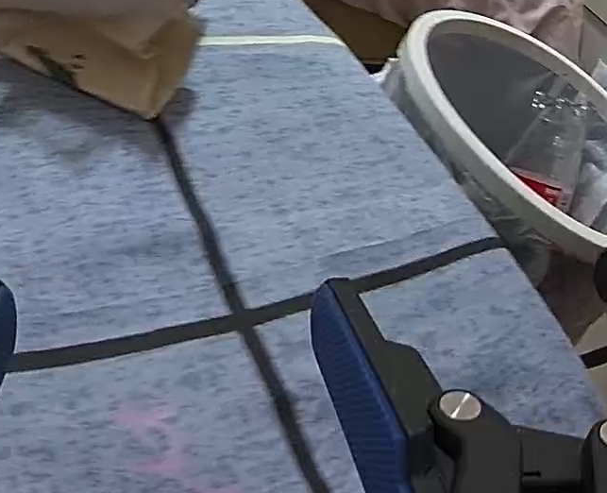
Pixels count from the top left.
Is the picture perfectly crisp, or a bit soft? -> A bit soft and grainy
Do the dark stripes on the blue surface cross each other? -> Yes, they cross
What depth does the camera see pixel <396, 325> at? [m] No need to be exact. Just the number. -> 0.22
Answer this for the image: pixel <196, 487> closer to the camera than the white-rimmed bin at <529, 131>? -> yes
What's the depth of the crumpled beige paper bag at <94, 42> in this frame? [m] No need to be exact. Just the number. -> 0.23
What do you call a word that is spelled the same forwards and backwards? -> It is called a palindrome.
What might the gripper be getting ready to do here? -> Possibly pick something up off the blue surface
